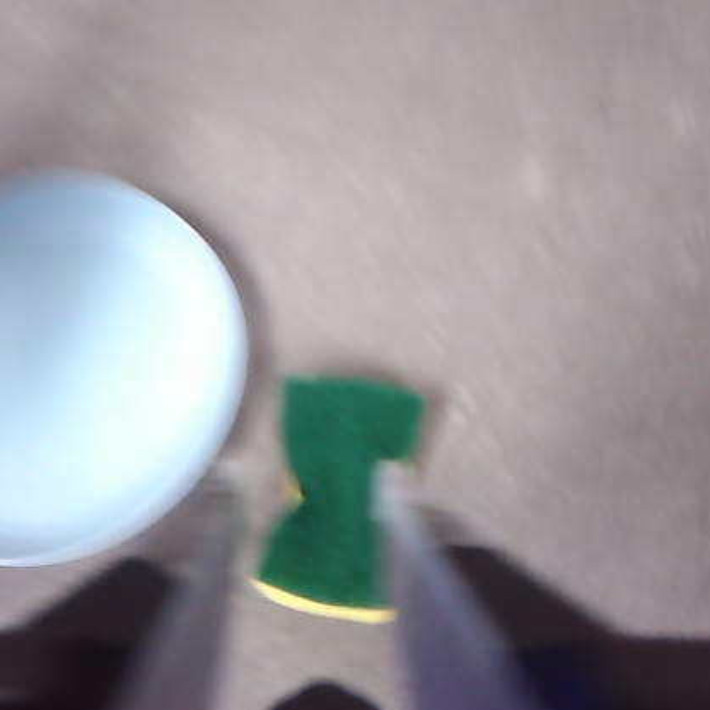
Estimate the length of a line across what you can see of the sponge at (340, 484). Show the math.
True size ~ 10.0 cm
Endpoints: (321, 613), (356, 380)
Apparent size = sqrt((356 - 321)**2 + (613 - 380)**2) = 236 px
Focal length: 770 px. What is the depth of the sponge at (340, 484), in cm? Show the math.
Depth = focal length * true size / apparent size = 770 * 10.0 / 236 = 32.6 cm
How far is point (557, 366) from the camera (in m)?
0.38
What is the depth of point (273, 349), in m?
0.40
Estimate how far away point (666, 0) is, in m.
0.45
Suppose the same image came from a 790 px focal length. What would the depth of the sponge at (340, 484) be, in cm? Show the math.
Depth = focal length * true size / apparent size = 790 * 10.0 / 236 = 33.5 cm
